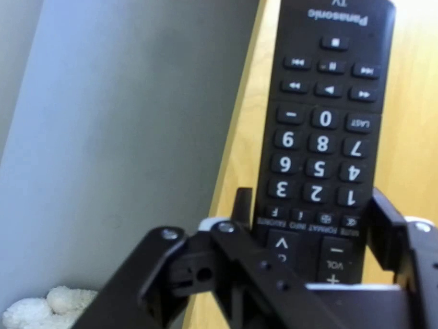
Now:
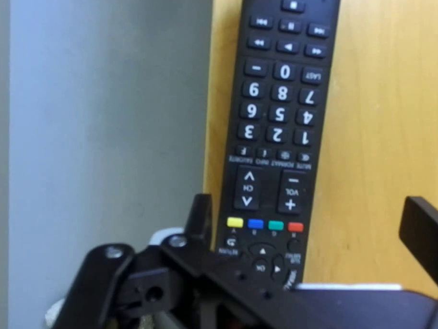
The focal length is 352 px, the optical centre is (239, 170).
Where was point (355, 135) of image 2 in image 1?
hidden
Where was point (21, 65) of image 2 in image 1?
[33, 73]
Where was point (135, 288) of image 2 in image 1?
on the gripper
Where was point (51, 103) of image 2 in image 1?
[54, 112]
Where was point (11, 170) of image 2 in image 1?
[0, 167]
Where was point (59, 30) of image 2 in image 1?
[76, 50]
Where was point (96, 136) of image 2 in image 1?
[90, 148]
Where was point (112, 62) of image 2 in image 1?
[119, 87]
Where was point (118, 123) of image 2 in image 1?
[113, 140]
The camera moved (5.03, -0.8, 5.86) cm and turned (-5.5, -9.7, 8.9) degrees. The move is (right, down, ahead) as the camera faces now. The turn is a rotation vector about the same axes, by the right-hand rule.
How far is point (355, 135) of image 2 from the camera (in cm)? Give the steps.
In image 1: hidden, so can't triangulate
Depth by eye ≈ 20.7 cm
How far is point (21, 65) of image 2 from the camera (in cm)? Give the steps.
In image 1: (33, 73)
Lens distortion: small
Corrected for the turn = (33, 73) rotated by (5.5, 9.7, -8.9) degrees = (88, 73)
Disparity in x = 88 − 21 = 67 px
Pixels from centre = 88 − 239 = -151 px
Depth = (focal length × move right − pixels from centre × move ahead) ÷ disparity = (352 × 5.03 − (-151) × 5.86) ÷ 67 = (1770.56 − (-884.86)) ÷ 67 = 2655.42 ÷ 67 = 39.6 cm
